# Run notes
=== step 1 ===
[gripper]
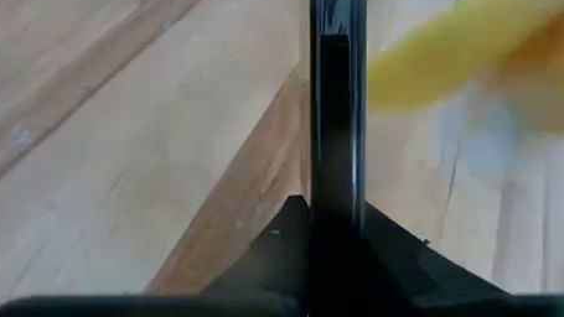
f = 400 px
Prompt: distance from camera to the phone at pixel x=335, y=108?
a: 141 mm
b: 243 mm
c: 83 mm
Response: c: 83 mm

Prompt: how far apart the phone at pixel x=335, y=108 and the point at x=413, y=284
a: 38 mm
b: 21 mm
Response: a: 38 mm

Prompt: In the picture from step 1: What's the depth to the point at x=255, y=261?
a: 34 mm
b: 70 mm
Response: b: 70 mm

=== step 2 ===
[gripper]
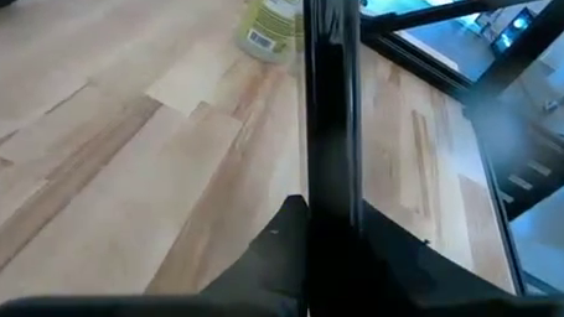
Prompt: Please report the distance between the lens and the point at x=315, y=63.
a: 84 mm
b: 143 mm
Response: a: 84 mm

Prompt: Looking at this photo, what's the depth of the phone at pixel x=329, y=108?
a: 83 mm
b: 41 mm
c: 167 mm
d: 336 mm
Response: a: 83 mm

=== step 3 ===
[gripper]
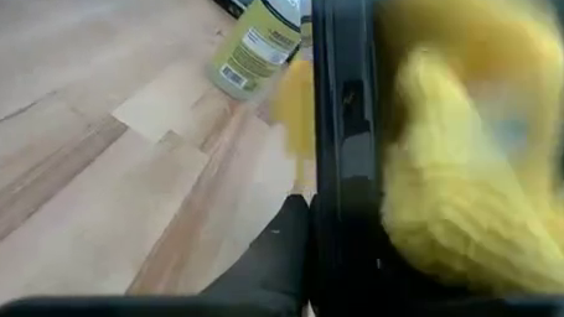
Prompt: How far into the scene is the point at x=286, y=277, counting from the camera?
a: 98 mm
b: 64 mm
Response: b: 64 mm

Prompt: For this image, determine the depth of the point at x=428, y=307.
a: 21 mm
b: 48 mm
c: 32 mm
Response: b: 48 mm

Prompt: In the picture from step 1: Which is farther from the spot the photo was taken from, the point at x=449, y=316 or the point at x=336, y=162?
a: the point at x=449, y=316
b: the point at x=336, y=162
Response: b: the point at x=336, y=162

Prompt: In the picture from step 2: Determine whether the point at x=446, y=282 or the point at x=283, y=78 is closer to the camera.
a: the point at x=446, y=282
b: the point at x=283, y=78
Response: a: the point at x=446, y=282

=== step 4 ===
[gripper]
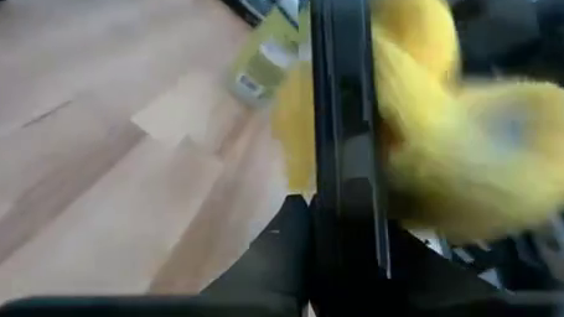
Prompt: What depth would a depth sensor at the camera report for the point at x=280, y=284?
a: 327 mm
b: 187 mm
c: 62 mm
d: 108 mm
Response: c: 62 mm

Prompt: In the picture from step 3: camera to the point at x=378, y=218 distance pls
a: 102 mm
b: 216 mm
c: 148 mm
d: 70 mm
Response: d: 70 mm

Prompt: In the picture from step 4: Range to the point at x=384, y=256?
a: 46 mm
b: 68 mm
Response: b: 68 mm

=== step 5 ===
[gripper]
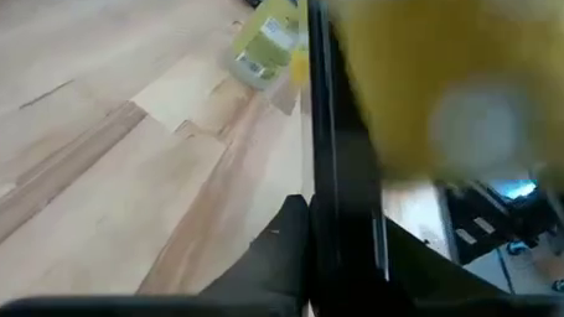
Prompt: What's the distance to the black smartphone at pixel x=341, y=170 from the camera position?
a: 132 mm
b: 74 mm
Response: b: 74 mm

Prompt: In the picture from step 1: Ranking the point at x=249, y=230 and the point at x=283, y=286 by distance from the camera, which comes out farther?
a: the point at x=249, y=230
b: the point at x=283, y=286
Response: a: the point at x=249, y=230

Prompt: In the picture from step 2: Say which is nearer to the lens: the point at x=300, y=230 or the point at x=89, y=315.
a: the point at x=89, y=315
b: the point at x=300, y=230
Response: a: the point at x=89, y=315

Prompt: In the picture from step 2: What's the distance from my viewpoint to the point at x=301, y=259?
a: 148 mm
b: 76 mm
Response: b: 76 mm

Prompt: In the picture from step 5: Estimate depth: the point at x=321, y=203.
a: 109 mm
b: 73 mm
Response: b: 73 mm

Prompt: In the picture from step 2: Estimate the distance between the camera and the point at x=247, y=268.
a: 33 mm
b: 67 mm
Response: b: 67 mm

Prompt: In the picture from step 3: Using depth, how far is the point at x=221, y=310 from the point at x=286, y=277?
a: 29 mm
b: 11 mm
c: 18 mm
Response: a: 29 mm

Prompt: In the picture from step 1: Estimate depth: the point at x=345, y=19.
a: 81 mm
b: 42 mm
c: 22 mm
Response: a: 81 mm

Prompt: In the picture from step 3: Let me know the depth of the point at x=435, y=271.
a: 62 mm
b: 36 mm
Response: a: 62 mm

